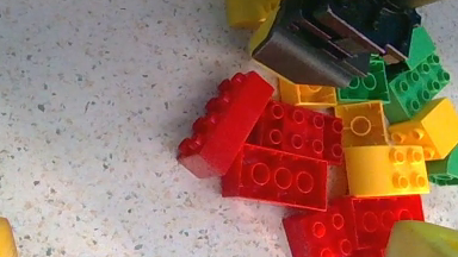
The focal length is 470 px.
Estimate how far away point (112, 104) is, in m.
0.269
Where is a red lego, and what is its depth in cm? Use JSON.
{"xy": [208, 152], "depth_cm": 25.2}
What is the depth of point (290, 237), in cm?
29.2
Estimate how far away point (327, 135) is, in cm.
30.7
